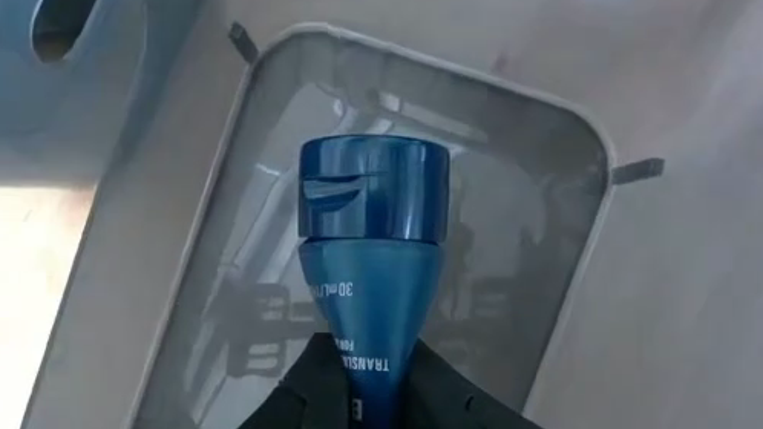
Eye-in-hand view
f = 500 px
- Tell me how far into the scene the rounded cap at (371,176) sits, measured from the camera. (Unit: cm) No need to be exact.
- Depth: 9cm.
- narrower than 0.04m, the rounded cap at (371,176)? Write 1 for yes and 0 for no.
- 1
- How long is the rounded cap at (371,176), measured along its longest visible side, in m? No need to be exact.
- My estimate is 0.03m.
